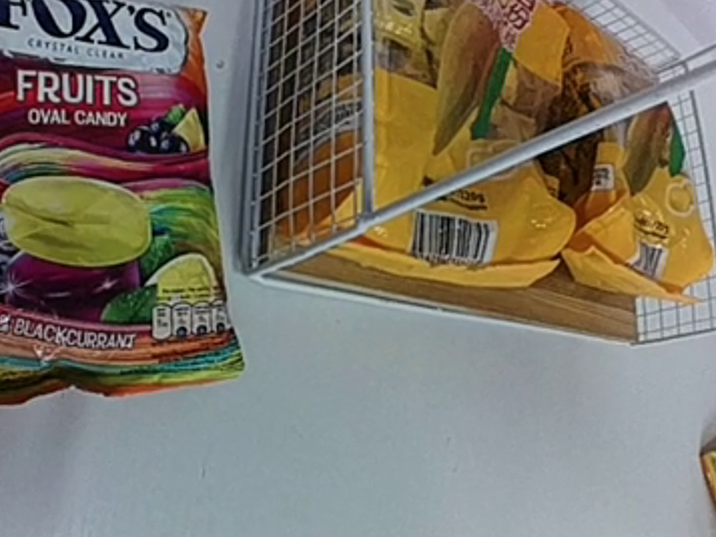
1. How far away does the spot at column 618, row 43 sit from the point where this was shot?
~36.9 cm
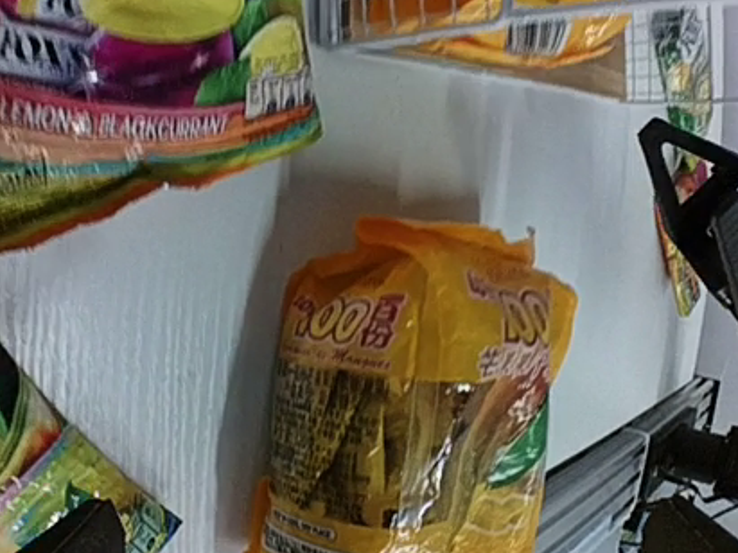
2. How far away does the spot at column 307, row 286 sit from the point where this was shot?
~22.0 cm
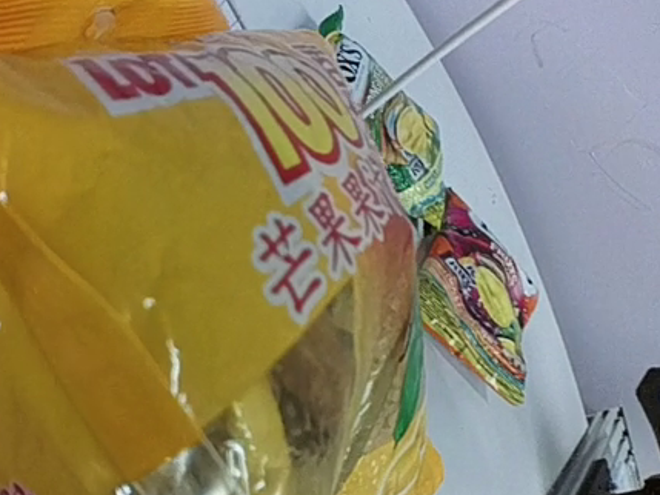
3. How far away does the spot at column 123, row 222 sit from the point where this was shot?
~5.9 cm
